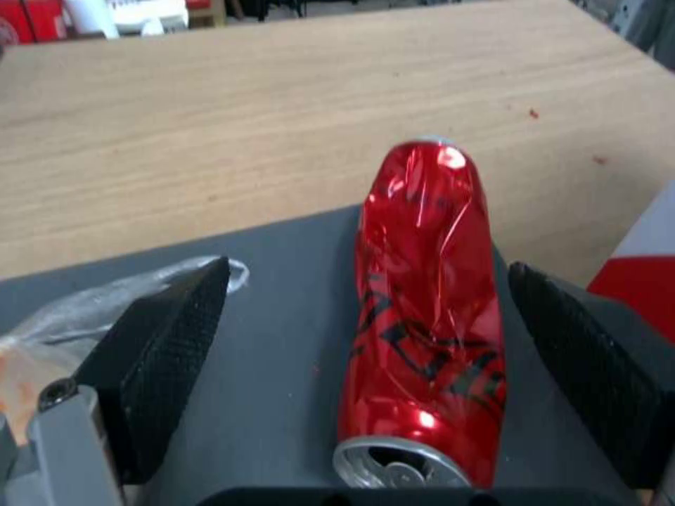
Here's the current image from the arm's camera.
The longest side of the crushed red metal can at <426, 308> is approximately 121mm.
